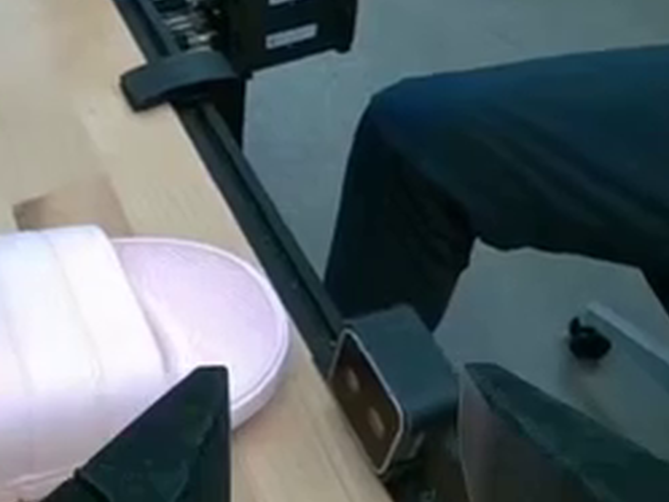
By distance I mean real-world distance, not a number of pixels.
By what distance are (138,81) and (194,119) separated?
0.036 m

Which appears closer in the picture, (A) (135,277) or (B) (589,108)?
(A) (135,277)

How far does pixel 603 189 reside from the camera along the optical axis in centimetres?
70.1

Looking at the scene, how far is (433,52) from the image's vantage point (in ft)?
5.557

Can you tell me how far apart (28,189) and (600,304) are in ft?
3.302

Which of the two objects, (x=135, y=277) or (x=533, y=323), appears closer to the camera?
(x=135, y=277)

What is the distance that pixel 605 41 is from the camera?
1747 mm

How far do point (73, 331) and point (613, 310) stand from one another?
3.779 ft

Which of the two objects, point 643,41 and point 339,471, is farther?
point 643,41

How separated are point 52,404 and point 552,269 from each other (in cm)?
117.1

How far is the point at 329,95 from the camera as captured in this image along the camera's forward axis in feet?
5.233

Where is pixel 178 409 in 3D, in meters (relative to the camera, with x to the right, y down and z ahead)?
(-0.016, 0.016, 0.089)

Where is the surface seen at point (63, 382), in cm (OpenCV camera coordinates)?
(-8.9, 4.3, 27.7)

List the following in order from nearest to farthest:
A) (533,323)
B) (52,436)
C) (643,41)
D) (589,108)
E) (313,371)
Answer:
(52,436) < (313,371) < (589,108) < (533,323) < (643,41)

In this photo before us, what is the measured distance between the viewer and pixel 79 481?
0.072 meters

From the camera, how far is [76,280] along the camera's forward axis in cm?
30.2

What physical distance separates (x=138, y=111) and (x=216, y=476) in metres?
0.372

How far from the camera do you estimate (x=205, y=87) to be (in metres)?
0.445

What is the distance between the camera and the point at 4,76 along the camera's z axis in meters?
0.446

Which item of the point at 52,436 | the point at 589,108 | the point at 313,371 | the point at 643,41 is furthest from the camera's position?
the point at 643,41

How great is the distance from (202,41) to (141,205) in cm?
33.0

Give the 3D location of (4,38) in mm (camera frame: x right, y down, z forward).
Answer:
(-183, -117, 465)

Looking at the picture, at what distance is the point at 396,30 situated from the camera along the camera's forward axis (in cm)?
172.7
